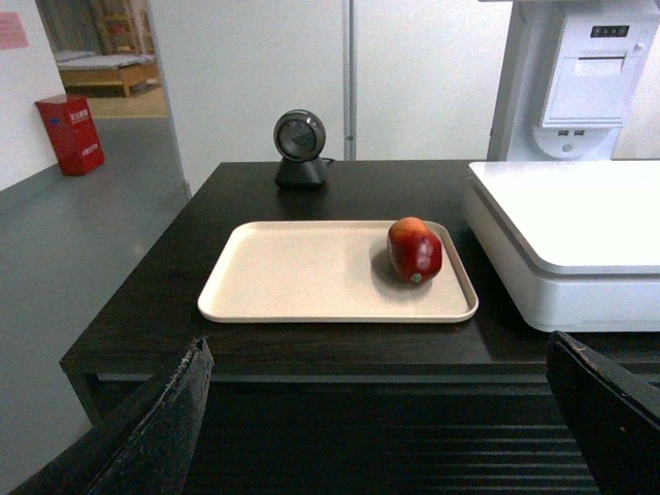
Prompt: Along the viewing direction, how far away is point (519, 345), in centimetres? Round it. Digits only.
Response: 40

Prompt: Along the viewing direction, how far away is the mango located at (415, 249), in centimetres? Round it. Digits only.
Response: 46

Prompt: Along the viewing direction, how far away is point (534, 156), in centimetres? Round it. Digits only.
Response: 67

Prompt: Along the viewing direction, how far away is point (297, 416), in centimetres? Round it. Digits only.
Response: 41

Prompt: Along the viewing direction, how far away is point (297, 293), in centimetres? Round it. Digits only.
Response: 48

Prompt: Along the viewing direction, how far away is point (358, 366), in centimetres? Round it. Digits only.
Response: 39

